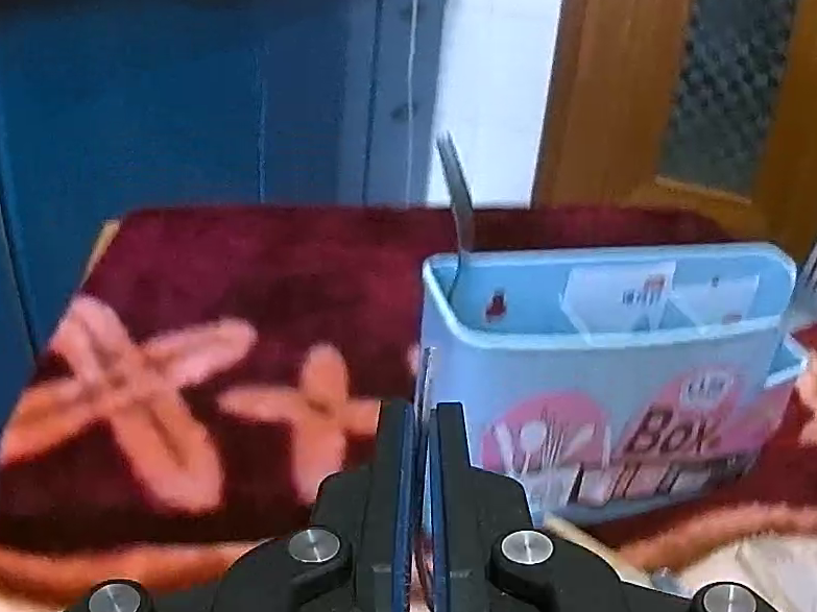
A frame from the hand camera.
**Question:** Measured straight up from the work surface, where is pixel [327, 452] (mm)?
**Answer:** 0 mm.

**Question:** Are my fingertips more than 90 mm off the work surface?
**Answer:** Yes.

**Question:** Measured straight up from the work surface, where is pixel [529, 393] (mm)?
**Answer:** 80 mm.

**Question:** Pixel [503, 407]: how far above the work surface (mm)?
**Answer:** 74 mm.

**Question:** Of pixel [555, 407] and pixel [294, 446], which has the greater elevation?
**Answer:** Pixel [555, 407].

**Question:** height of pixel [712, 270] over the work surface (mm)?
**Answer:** 91 mm.

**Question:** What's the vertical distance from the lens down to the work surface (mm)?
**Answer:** 230 mm.

